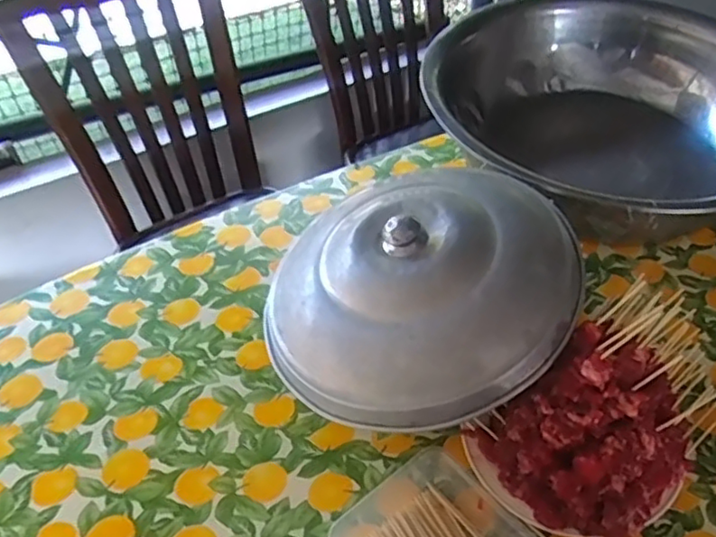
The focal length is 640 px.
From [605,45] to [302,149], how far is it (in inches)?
33.26

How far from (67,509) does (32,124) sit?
1.084m

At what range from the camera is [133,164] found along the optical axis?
142.3 centimetres

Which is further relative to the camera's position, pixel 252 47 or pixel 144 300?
pixel 252 47

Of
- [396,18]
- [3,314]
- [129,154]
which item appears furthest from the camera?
[396,18]

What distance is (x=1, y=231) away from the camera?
1456 millimetres

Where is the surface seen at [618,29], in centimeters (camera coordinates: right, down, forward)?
(48.8, -44.5, 116.6)

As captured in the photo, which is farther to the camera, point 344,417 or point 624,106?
point 624,106

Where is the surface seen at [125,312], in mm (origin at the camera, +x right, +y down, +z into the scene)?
(-306, 62, 901)

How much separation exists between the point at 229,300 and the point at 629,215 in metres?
0.545

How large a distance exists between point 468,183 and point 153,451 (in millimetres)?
477

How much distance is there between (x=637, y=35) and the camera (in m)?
1.127

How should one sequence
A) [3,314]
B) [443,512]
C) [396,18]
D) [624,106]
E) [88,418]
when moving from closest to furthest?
1. [443,512]
2. [88,418]
3. [3,314]
4. [624,106]
5. [396,18]

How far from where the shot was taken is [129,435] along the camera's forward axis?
764 millimetres

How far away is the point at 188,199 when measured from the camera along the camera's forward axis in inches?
60.33

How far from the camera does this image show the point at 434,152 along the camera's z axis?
1141mm

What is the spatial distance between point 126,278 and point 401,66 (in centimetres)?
102.2

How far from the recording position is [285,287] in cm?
75.5

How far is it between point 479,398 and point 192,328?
0.421m

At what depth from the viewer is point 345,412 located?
0.655 metres

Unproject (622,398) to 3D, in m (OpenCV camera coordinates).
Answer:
(0.267, 0.131, 0.613)

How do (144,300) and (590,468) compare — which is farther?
(144,300)

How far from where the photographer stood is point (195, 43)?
4.546 feet
